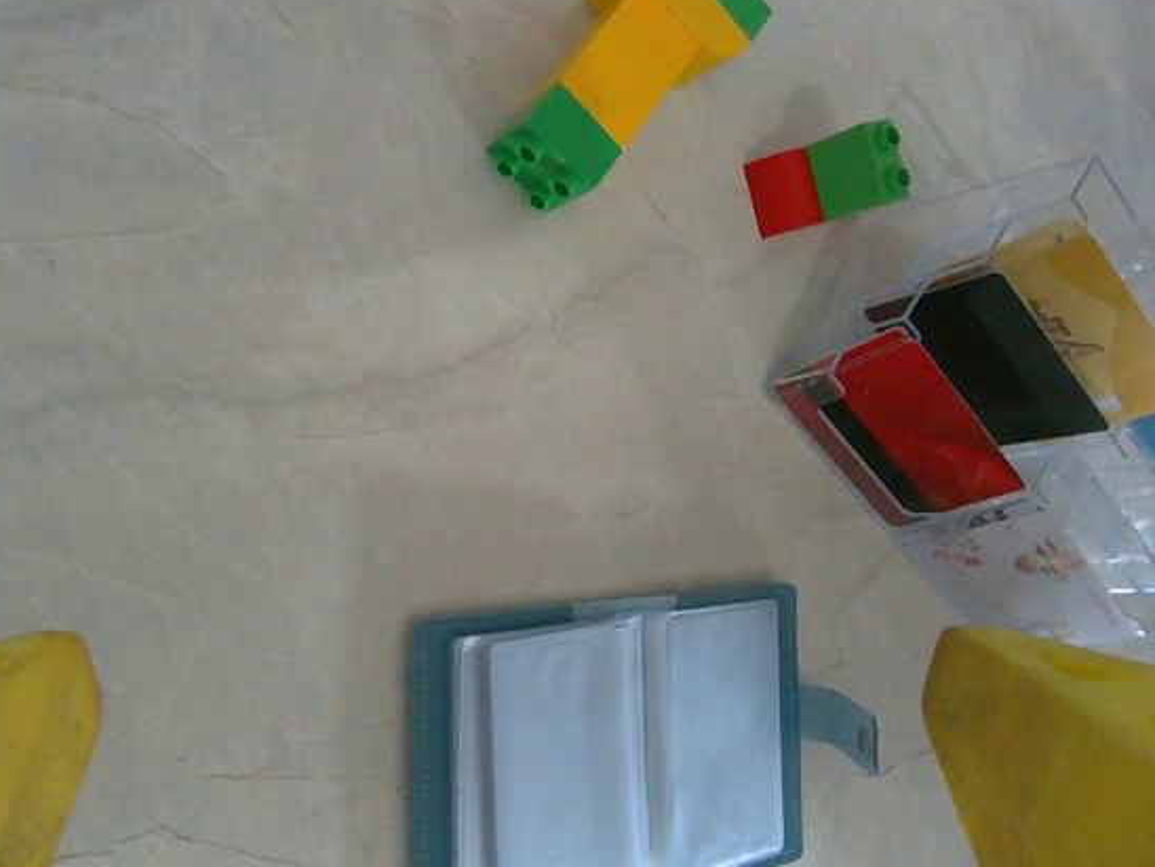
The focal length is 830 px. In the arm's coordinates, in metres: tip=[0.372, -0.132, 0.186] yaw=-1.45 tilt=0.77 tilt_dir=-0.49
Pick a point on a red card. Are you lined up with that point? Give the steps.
Red card: at (926, 418)
Where the gripper would land if lowered straight down: (224, 565)
Error right in the picture ≈ 0.249 m
Error up in the picture ≈ 0.046 m
Picture right, in the arm's axes = (cos(yaw), sin(yaw)) = (cos(-1.45), sin(-1.45)) = (0.121, -0.993)
Picture up, in the arm's axes = (-sin(yaw), cos(yaw)) = (0.993, 0.121)
Move = error right × picture right + error up × picture up = 0.249 × (0.121, -0.993) + 0.046 × (0.993, 0.121) = (0.076, -0.242) m
Target = tip + move = (0.372, -0.132) + (0.076, -0.242) = (0.448, -0.374) m
Distance to move = √(0.076² + (-0.242)²) = 0.254 m
Lined up (within 0.02 m)? 0.254 ≥ 0.02, so no
